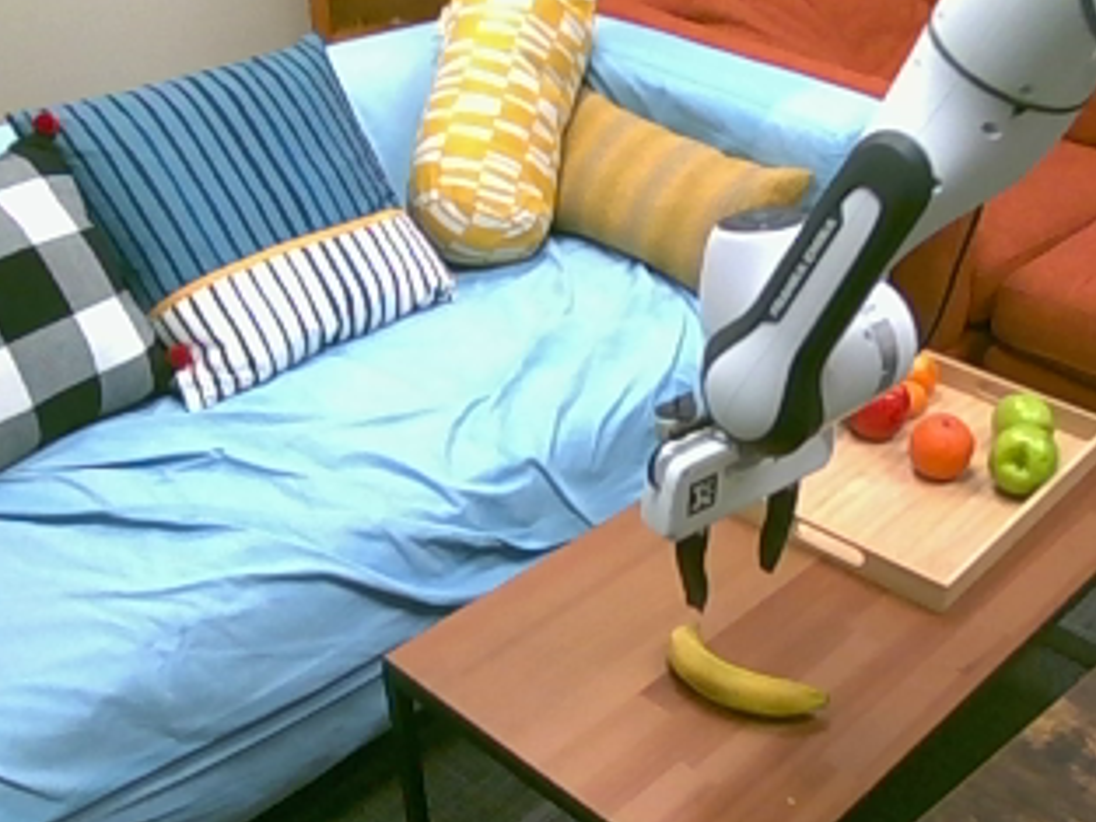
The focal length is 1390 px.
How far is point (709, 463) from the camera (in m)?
1.107
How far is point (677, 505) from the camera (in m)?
1.102
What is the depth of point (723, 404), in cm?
96.6
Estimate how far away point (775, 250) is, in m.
1.024
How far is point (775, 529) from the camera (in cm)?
123.1
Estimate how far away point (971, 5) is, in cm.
80.8
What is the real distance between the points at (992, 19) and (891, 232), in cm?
13.6
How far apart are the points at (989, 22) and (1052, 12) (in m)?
0.037
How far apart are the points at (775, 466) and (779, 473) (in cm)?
1.0
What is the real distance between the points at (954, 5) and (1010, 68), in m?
0.053
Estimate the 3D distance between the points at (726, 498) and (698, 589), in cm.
9.6
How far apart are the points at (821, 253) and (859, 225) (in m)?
0.034
